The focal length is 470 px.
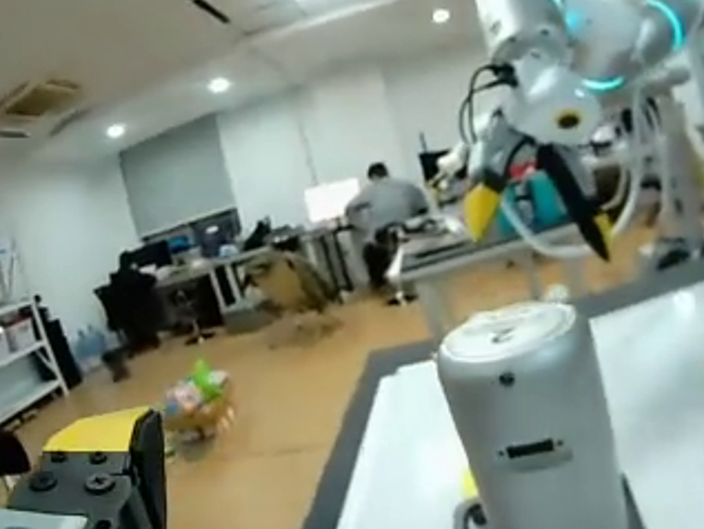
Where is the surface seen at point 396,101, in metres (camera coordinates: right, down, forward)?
(0.429, -1.686, 4.663)

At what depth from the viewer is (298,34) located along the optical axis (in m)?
3.763

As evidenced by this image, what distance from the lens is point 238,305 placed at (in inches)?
184.85

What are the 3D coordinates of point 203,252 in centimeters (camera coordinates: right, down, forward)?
(-173.5, -11.0, 528.6)

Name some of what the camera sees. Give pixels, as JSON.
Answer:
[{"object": "probe", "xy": [531, 452]}]

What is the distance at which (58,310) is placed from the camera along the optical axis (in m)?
4.367

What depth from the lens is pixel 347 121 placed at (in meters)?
4.784

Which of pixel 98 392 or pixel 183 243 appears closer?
pixel 98 392

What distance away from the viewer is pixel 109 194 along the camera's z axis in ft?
17.453

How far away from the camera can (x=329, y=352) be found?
11.171ft

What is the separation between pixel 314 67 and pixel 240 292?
2562 millimetres

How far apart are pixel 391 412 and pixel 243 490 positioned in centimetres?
161.8

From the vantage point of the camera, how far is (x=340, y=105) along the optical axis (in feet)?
15.650

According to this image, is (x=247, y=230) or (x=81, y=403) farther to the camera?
(x=247, y=230)

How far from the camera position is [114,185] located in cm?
540.4

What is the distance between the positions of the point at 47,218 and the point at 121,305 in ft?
4.298

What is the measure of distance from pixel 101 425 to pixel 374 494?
33.9cm

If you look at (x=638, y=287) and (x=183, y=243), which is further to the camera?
(x=183, y=243)
